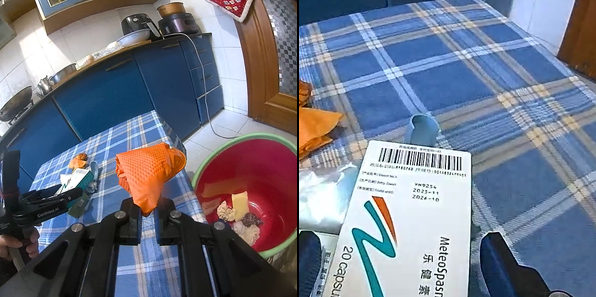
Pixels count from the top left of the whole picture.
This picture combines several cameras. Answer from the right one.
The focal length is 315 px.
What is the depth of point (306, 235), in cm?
10.7
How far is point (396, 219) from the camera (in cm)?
11.8
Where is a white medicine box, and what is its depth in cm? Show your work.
Position in the image: (406, 245)
Opposite edges: (339, 236), (470, 257)
Size in pixels = sqrt((470 - 339)**2 + (257 - 236)**2) = 133 px
Real size ~ 4.9 cm
Depth = focal length * real size / size in pixels = 315 * 4.9 / 133 = 11.6 cm
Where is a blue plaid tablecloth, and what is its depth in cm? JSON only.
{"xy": [512, 72], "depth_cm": 25.0}
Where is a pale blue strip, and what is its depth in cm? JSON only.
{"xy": [423, 128], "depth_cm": 17.7}
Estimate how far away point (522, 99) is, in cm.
22.8
